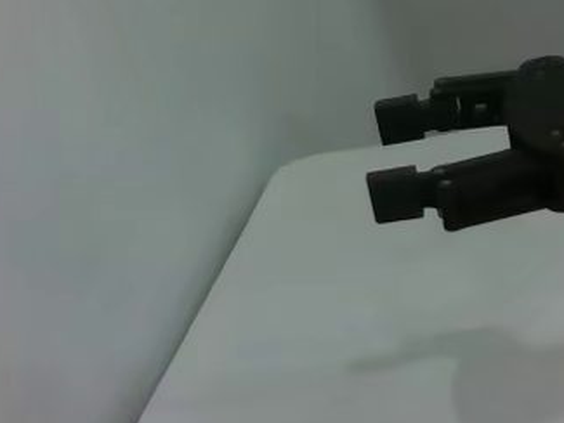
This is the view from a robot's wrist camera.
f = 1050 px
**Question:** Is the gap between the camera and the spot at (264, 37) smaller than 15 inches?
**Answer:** no

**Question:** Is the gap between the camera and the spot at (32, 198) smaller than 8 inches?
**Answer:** no

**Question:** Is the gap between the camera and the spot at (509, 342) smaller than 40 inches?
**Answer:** yes

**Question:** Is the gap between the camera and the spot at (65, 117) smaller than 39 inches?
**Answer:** yes

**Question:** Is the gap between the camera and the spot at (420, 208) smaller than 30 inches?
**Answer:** yes

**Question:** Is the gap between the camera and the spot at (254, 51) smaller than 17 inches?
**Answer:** no

